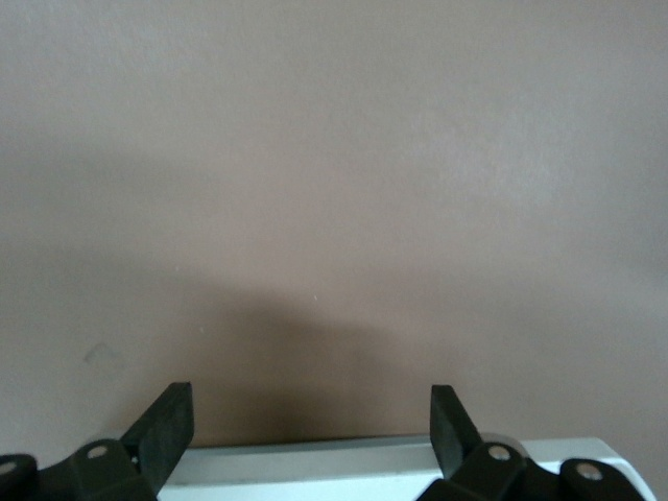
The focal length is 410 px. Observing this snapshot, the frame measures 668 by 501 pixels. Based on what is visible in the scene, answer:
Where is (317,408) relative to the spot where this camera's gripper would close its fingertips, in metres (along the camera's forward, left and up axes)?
(0.135, 0.004, -0.052)

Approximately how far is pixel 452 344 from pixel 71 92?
0.979 feet

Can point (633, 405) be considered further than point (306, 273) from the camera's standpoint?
Yes

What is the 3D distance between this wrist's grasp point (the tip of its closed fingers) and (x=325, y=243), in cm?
12.8

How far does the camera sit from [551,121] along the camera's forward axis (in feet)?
0.869

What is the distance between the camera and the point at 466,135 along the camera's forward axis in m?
0.262

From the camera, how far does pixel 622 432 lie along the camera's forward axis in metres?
0.329

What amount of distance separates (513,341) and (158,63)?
304 mm

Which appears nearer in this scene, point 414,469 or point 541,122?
point 414,469

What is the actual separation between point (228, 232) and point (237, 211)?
15 mm

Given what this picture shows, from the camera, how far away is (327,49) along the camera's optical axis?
0.244m

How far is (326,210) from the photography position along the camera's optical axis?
266mm

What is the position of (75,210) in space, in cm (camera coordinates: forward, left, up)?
(25.4, 16.5, 2.8)

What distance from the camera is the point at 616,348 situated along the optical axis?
0.310 m

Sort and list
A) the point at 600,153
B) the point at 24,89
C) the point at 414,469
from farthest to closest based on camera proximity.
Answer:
the point at 600,153 > the point at 24,89 > the point at 414,469

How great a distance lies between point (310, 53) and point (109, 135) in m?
0.133

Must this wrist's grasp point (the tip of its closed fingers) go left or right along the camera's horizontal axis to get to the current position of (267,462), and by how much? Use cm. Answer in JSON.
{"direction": "left", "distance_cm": 2.3}

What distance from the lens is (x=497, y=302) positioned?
0.959ft

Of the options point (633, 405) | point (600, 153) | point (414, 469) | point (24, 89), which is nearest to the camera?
point (414, 469)

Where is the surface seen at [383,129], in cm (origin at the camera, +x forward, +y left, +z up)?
(25.8, -3.0, 8.0)

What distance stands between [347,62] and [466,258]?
15.1cm

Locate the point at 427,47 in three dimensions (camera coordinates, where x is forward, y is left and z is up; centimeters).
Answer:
(24.8, -5.6, 12.8)

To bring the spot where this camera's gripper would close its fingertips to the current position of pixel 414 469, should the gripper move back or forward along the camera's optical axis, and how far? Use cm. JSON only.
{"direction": "forward", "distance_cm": 2.6}

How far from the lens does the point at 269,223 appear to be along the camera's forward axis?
0.265m

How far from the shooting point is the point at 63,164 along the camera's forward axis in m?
0.247

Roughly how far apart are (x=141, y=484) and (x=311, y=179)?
0.203 meters

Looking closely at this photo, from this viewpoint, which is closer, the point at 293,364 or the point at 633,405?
the point at 293,364
